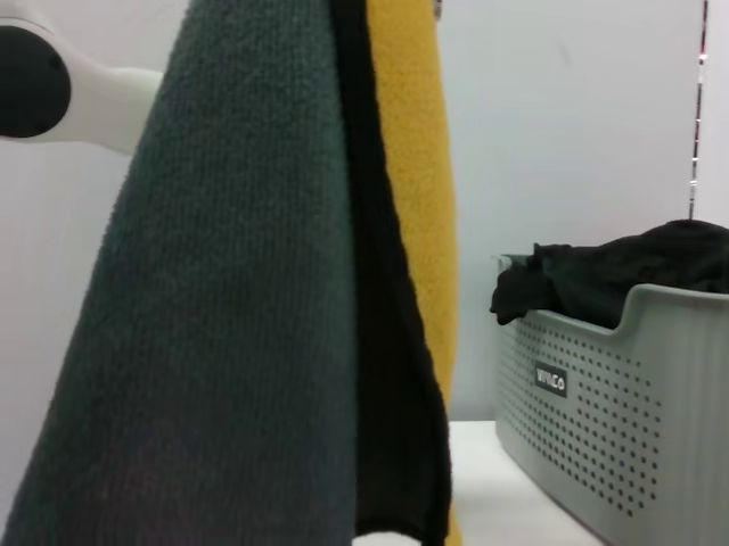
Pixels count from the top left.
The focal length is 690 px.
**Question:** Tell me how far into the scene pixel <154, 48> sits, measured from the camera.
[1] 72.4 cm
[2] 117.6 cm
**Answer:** 1

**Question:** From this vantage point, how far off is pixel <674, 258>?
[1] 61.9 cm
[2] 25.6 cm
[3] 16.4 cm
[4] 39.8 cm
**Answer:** 1

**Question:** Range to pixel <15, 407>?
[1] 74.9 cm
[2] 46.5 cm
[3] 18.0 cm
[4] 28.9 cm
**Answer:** 1

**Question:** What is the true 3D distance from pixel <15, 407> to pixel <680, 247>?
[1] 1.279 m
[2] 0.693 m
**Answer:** 2

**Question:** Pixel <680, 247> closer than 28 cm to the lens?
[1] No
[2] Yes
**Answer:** 1

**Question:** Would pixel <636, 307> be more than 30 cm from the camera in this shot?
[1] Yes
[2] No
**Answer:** 1

